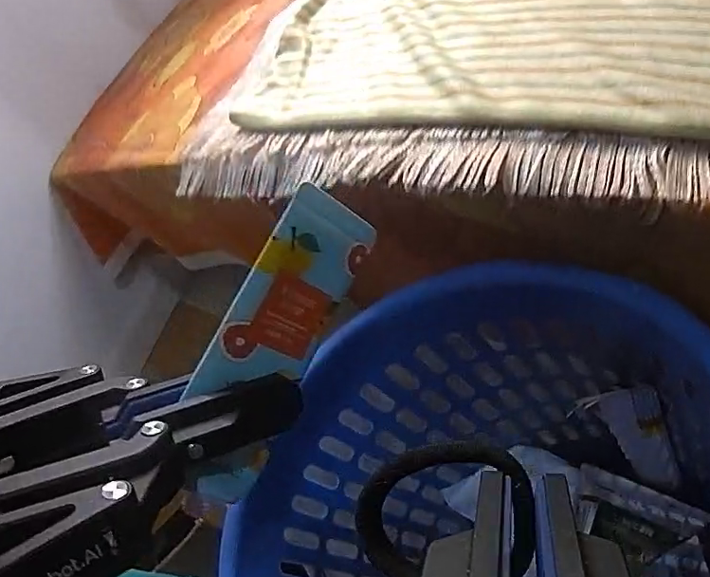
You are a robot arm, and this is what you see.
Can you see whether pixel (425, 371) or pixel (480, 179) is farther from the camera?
That would be pixel (425, 371).
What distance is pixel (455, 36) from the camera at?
That's 26.2 cm.
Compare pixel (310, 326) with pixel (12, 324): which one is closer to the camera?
Should be pixel (310, 326).
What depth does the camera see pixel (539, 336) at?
26.8 cm from the camera.
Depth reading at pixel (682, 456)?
About 29.9 cm from the camera.
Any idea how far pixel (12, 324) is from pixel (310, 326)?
About 78.0 cm apart.
